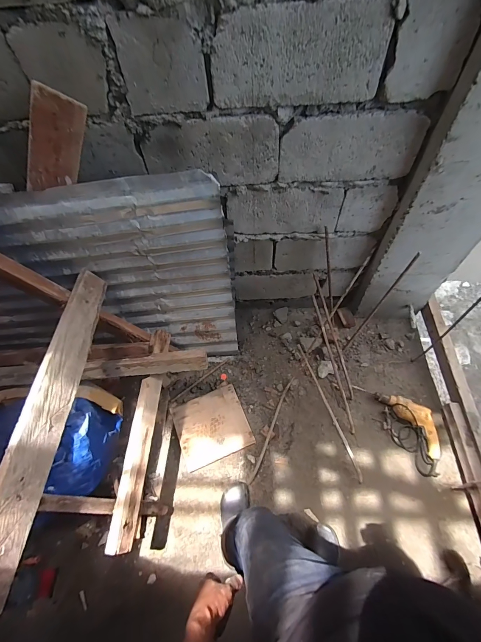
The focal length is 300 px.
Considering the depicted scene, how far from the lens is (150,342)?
122.0 cm

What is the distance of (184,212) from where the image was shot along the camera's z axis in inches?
37.32

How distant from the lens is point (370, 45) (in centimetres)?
67.9

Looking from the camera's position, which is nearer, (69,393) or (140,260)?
(69,393)

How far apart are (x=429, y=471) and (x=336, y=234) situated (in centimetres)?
99.0

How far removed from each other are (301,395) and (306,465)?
282mm

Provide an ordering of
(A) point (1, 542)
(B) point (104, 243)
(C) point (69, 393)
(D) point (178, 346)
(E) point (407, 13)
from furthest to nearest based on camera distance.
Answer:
(D) point (178, 346), (B) point (104, 243), (C) point (69, 393), (A) point (1, 542), (E) point (407, 13)

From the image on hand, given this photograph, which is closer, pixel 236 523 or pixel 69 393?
pixel 236 523

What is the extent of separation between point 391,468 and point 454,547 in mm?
310

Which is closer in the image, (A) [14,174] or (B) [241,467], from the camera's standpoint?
(A) [14,174]

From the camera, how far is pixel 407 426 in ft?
4.122

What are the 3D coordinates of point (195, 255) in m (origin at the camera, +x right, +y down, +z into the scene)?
(-0.160, -0.231, 1.073)

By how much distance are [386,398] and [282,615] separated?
40.12 inches

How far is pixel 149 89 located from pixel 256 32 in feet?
0.949

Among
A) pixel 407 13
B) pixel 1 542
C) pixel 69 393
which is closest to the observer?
pixel 407 13

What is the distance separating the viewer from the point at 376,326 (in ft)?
4.942

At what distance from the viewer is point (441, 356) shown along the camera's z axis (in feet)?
4.381

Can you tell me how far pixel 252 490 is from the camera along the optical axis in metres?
1.198

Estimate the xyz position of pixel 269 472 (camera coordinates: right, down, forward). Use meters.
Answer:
(0.119, 0.611, 1.218)

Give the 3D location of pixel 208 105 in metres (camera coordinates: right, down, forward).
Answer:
(-0.086, -0.567, 0.796)

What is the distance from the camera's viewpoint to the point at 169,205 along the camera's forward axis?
926mm

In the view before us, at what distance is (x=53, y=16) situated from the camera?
66.7 cm

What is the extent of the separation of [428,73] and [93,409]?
4.676 ft
